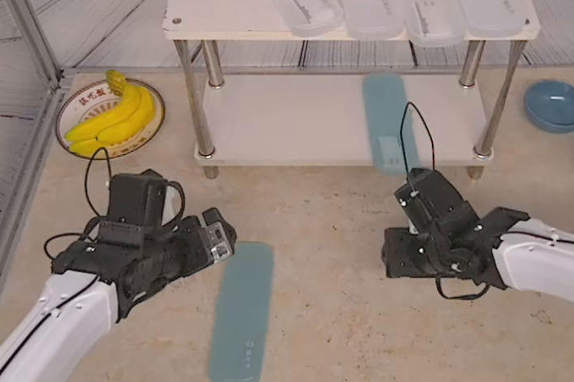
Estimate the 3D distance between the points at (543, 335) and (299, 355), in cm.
35.5
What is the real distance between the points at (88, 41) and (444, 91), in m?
0.701
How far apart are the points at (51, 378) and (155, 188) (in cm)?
23.6
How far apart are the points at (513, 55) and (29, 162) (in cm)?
87.5
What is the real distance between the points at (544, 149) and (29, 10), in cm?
97.9
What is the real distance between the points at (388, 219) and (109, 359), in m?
0.471
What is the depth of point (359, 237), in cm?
100.1
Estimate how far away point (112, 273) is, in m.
0.590
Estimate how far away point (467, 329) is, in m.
0.898
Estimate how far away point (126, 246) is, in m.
0.661
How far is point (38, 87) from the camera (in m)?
1.254
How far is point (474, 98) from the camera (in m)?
1.115
